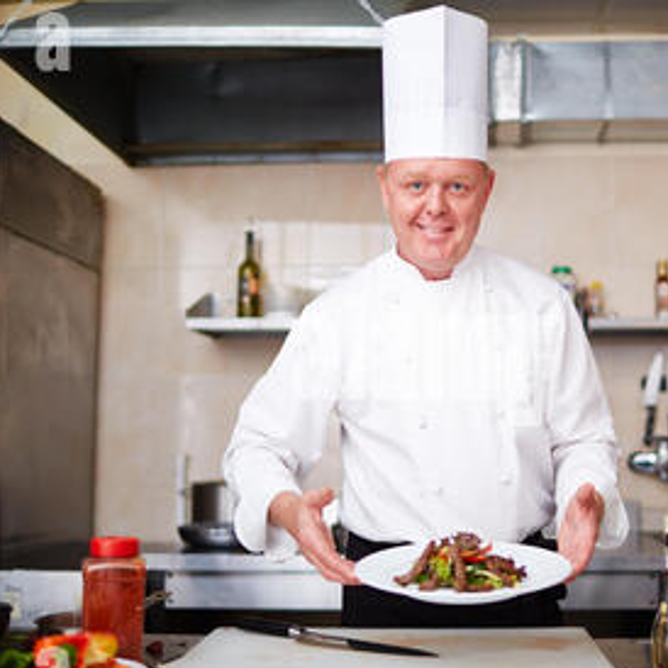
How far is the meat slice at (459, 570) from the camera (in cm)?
129.9
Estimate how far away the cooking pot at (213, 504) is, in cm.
301.6
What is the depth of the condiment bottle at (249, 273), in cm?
305.9
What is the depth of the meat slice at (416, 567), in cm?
133.5
